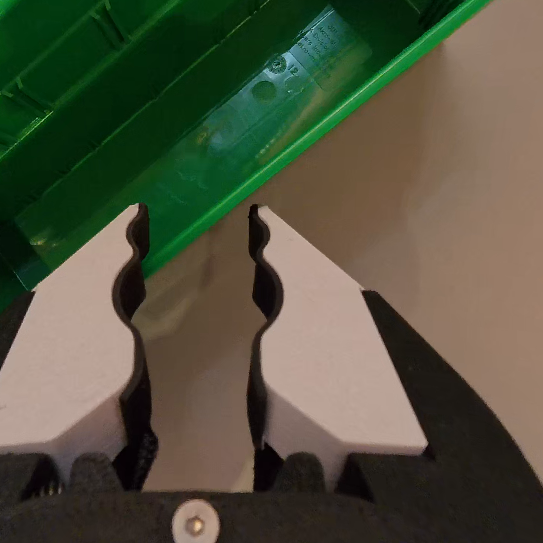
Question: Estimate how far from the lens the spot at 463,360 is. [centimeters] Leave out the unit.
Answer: 22.9

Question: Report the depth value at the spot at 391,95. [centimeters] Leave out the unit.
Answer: 22.3

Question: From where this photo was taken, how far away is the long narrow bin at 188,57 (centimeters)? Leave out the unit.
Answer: 20.3

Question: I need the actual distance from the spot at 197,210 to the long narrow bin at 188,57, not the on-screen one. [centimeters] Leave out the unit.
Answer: 8.2

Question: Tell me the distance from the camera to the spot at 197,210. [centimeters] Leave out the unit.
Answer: 21.7

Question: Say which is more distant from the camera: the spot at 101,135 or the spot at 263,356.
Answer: spot at 101,135

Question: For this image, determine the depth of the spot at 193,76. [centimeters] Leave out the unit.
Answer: 21.4

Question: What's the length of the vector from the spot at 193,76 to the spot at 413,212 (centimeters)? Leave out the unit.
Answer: 13.9

